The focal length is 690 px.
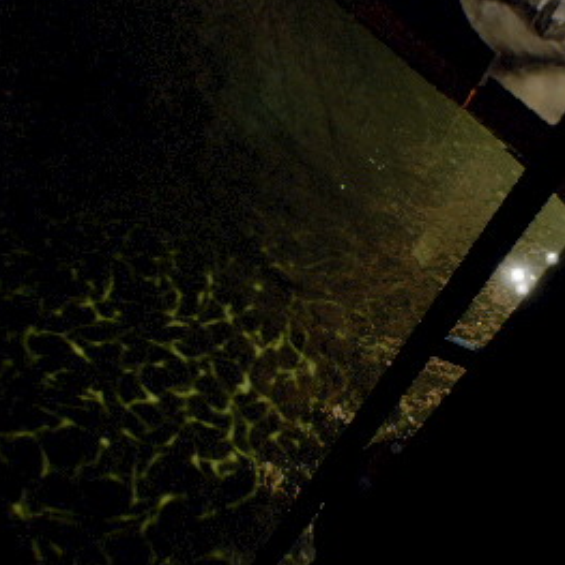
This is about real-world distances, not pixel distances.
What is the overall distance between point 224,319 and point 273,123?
5.68 m

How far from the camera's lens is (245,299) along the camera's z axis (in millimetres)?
12587

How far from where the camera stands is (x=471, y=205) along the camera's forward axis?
1246 cm

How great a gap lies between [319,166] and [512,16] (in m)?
4.89

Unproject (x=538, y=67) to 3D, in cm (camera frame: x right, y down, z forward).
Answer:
(470, -391, 1221)

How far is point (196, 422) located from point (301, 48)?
28.5ft

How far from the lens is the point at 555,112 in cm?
1126

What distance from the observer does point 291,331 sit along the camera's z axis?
1225 cm

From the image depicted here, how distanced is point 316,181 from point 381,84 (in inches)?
101

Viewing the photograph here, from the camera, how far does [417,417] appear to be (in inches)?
454

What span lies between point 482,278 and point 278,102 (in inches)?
571

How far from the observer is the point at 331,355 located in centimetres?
1214

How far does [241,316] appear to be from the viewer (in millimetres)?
12282

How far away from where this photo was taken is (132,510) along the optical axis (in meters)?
8.78

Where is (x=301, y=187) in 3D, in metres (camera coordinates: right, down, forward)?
(0.49, -2.03, 14.85)

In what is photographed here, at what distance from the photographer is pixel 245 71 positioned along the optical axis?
16.6 meters

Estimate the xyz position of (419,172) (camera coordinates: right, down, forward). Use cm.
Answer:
(269, -209, 1303)
